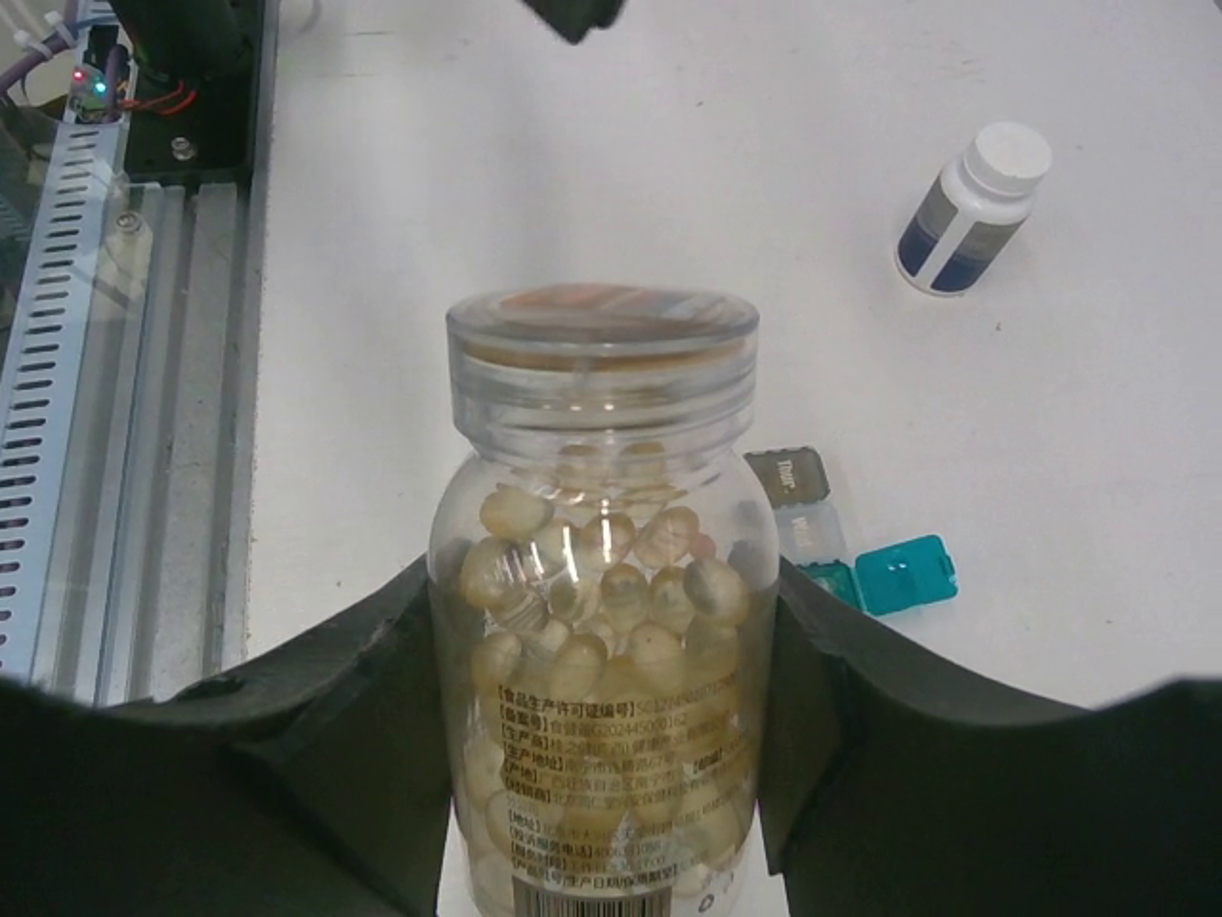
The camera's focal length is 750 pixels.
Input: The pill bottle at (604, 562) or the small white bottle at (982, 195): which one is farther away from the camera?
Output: The small white bottle.
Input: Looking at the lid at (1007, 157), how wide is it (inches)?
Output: 1.5 in.
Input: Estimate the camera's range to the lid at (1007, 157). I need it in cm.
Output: 36.3 cm.
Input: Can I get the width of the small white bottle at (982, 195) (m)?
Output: 0.049 m.
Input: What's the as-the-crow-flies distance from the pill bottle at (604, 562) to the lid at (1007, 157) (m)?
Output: 0.375 m.
